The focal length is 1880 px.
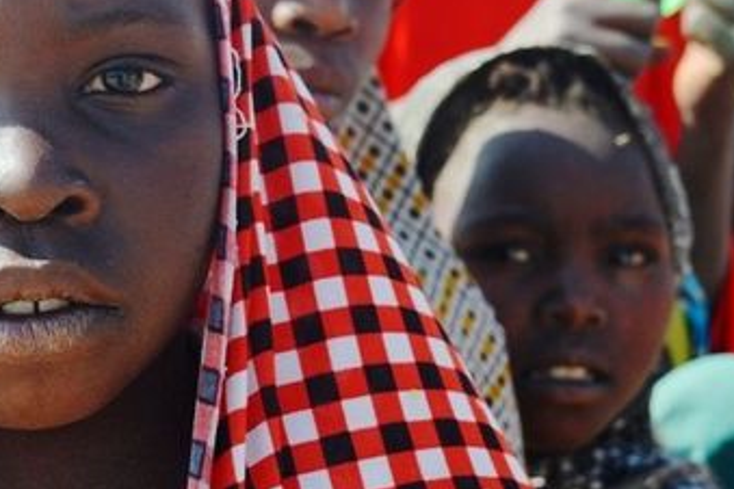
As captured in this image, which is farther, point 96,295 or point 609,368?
point 609,368

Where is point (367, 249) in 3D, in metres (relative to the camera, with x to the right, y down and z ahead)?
(0.00, 0.00, 1.50)

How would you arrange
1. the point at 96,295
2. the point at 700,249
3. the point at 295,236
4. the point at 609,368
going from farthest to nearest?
1. the point at 700,249
2. the point at 609,368
3. the point at 295,236
4. the point at 96,295

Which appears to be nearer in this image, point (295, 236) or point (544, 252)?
point (295, 236)

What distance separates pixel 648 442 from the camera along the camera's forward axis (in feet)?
7.81

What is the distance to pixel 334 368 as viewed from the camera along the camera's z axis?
4.78ft

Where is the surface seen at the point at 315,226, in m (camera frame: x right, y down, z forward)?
(-0.04, -0.01, 1.49)

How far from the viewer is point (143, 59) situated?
4.29 feet

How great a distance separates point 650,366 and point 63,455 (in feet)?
3.41

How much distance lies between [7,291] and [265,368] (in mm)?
263

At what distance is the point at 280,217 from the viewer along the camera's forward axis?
4.87 ft

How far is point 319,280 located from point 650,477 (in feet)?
2.74

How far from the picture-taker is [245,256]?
1.41 meters

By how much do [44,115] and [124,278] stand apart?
12 cm

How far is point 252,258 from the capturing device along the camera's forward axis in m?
1.41

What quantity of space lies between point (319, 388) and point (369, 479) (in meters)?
0.08

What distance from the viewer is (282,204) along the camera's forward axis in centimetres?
148

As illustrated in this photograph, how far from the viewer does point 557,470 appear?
2.28 m

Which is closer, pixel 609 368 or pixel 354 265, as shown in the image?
pixel 354 265

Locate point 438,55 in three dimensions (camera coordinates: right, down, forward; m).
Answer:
(0.13, -0.35, 3.52)

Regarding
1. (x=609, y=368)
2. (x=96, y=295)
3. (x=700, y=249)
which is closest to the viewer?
(x=96, y=295)

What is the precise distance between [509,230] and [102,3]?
1.08 meters

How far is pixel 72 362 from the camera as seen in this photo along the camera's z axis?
4.14 ft
